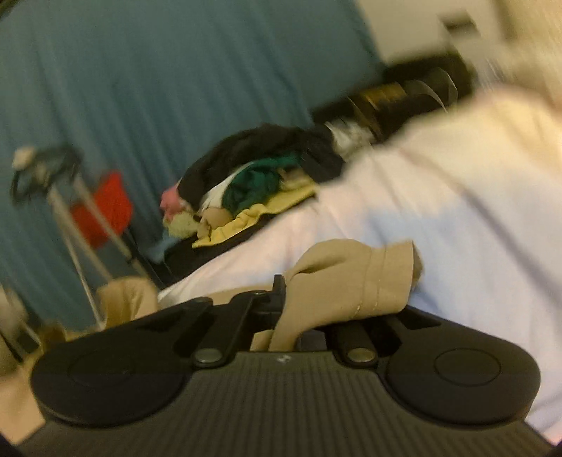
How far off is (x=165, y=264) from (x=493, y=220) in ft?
3.51

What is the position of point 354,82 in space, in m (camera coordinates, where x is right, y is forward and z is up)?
(0.419, 1.404, 0.831)

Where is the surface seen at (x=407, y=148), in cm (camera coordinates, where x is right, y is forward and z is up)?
(16.1, 31.0, 9.3)

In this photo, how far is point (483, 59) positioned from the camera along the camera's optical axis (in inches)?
31.27

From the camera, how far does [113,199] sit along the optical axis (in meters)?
0.81

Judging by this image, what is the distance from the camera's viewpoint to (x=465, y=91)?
739 millimetres

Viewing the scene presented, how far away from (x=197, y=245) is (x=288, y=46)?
112.9 cm

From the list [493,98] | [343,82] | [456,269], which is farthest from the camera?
[343,82]

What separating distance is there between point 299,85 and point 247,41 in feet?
1.23

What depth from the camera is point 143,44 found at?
0.94 metres

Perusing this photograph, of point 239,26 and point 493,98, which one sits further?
point 239,26

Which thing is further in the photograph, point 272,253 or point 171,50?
point 171,50

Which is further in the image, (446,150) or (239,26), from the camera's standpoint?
(239,26)

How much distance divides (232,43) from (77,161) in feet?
3.03

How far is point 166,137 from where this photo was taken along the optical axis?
1142mm

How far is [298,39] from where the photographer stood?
3.954 feet

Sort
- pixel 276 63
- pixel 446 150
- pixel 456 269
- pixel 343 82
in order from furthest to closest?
pixel 343 82
pixel 276 63
pixel 446 150
pixel 456 269

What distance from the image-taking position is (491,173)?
0.19m

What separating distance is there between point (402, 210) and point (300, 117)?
121.1 centimetres

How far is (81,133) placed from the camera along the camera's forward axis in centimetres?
95.6

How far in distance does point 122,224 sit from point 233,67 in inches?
35.85

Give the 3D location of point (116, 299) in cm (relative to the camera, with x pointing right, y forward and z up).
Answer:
(-17.3, 21.6, -8.2)

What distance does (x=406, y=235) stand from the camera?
0.20 m
